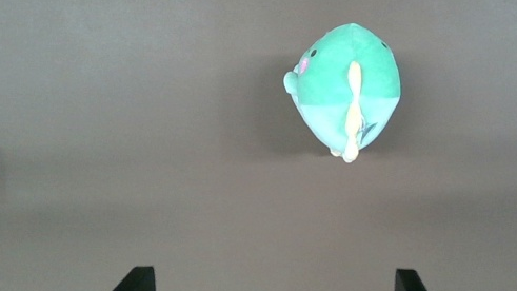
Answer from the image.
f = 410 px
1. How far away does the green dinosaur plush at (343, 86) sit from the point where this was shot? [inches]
14.7 inches.
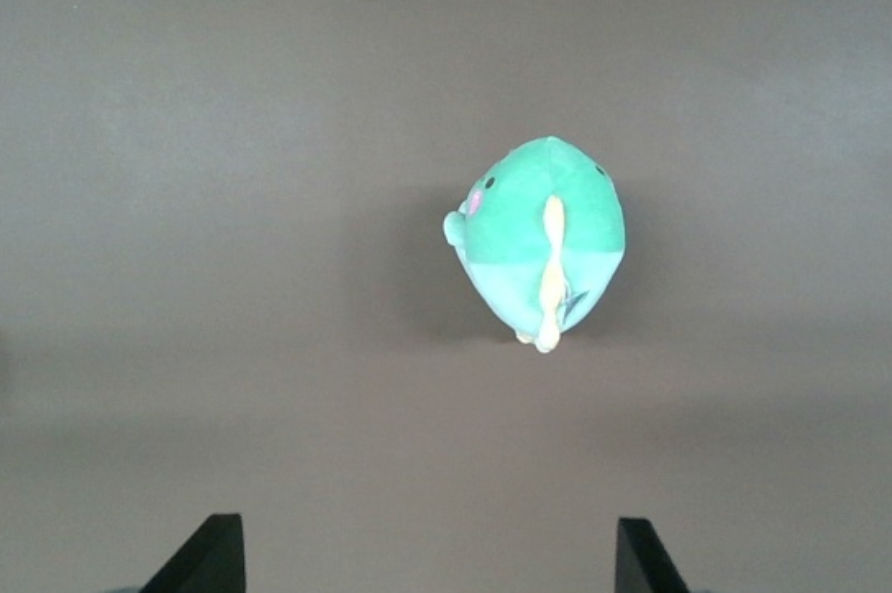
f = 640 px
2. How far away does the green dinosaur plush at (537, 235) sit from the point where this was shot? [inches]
14.8 inches.
